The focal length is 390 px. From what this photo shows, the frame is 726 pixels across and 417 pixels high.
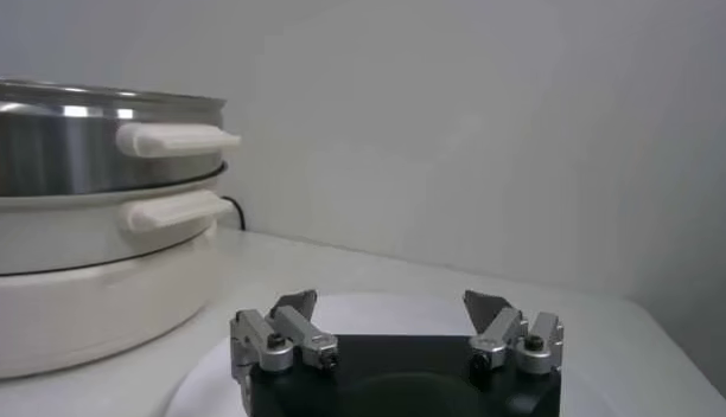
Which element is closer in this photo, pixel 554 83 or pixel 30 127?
pixel 30 127

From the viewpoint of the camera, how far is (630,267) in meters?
0.520

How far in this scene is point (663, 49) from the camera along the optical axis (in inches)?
17.79

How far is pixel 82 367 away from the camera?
1.071 ft

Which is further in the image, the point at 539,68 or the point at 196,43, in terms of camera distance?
the point at 196,43

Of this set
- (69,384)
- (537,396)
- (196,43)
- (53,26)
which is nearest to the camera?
(537,396)

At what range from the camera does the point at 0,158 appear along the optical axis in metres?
0.251

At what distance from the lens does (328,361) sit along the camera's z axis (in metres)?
0.146

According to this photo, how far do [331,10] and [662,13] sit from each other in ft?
1.373

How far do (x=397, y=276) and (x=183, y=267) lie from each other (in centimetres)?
28.6

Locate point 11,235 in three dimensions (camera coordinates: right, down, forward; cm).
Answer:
(-23.8, 1.8, 26.7)

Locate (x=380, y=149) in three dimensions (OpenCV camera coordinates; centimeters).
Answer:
(2.6, -8.8, 58.2)

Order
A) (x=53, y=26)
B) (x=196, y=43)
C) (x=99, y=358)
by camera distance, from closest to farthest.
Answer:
(x=99, y=358), (x=196, y=43), (x=53, y=26)

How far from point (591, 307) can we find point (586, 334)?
0.081m

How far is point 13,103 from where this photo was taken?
0.818ft

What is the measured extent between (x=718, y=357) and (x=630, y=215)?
0.235 metres

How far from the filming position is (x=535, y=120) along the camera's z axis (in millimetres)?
511

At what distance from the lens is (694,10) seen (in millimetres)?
436

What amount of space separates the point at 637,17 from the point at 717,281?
35.5 cm

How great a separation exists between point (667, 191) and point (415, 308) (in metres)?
0.365

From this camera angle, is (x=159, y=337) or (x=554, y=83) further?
(x=554, y=83)

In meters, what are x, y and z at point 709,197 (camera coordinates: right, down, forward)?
(0.438, -0.014, 0.474)

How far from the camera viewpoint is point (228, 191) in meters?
0.676
